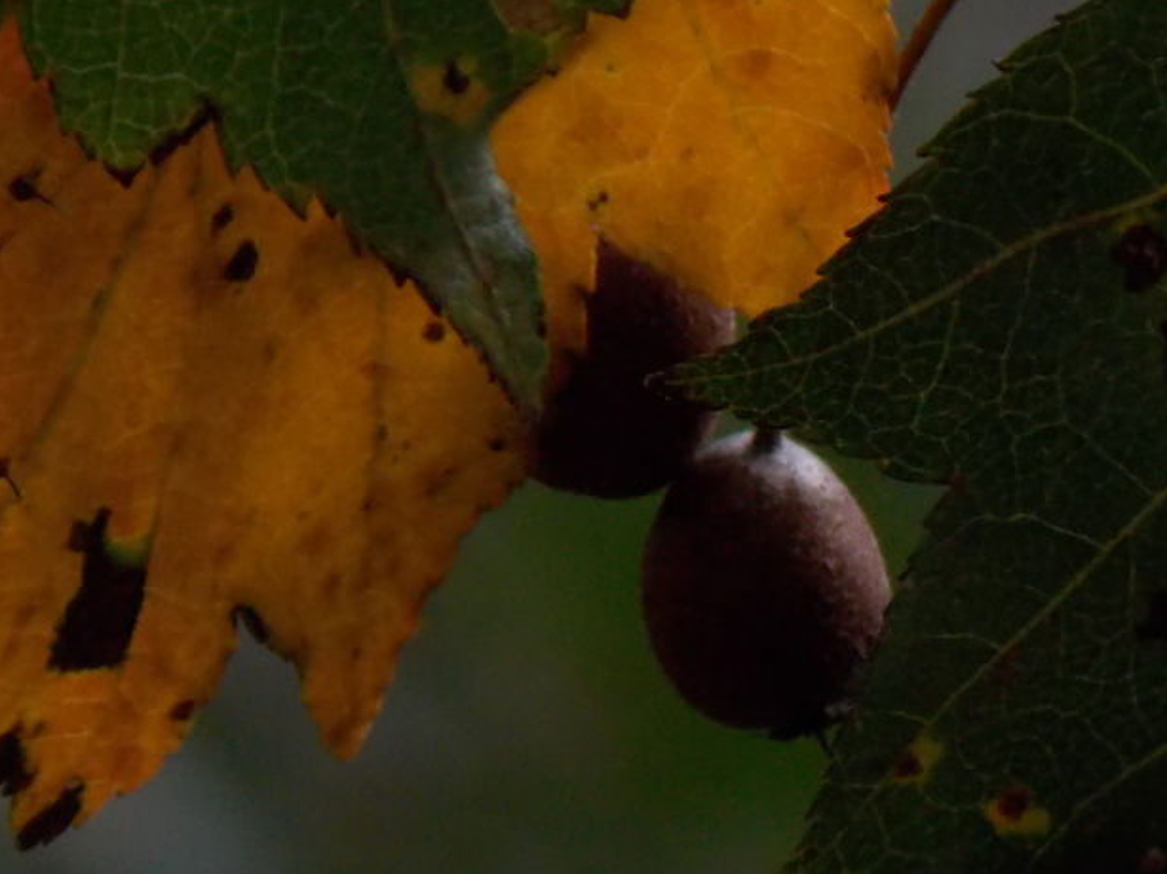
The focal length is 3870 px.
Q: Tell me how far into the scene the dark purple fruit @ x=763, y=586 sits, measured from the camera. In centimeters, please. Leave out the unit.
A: 17.2
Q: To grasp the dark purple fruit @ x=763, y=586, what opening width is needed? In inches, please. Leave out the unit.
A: 0.4
